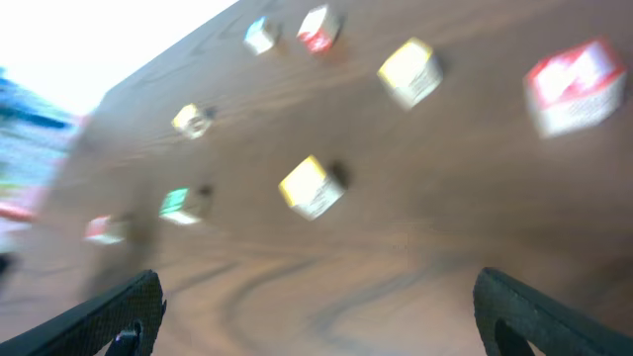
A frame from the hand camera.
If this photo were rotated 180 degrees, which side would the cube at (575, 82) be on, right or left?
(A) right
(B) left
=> (B)
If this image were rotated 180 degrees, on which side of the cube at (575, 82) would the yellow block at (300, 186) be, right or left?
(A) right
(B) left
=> (A)
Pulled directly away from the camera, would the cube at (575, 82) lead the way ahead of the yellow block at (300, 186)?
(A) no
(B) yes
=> (A)
